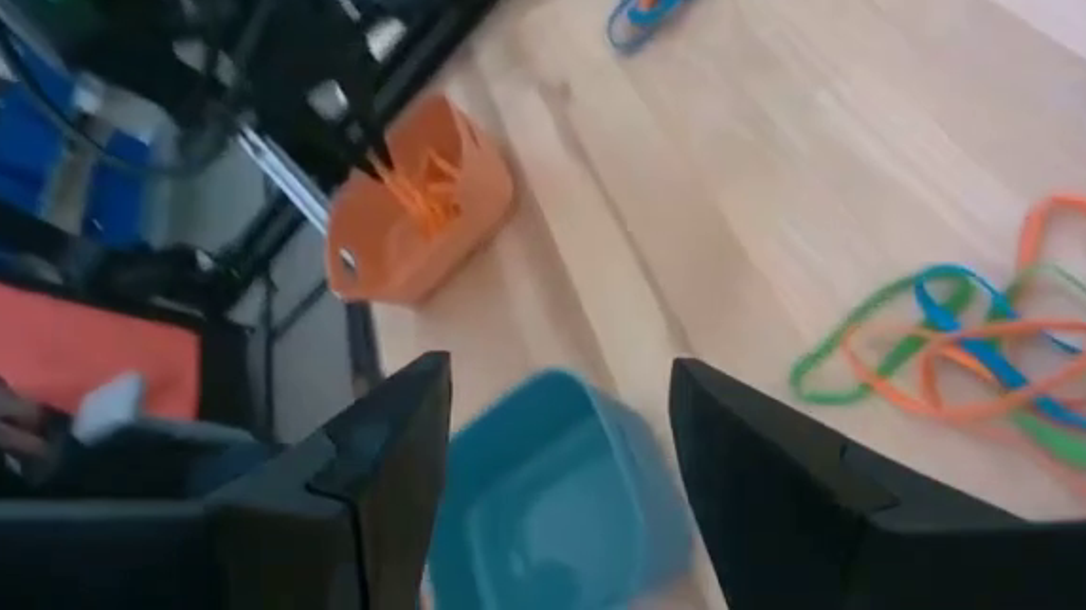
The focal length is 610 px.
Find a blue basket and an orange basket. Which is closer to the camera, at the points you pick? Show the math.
Blue basket: at (563, 535), depth ~ 32.2 cm
Orange basket: at (364, 251), depth ~ 49.9 cm
Comparison: 32.2 < 49.9
Closer to the camera: blue basket
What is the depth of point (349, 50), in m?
0.334
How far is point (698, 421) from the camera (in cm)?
9.3
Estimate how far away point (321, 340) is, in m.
2.262
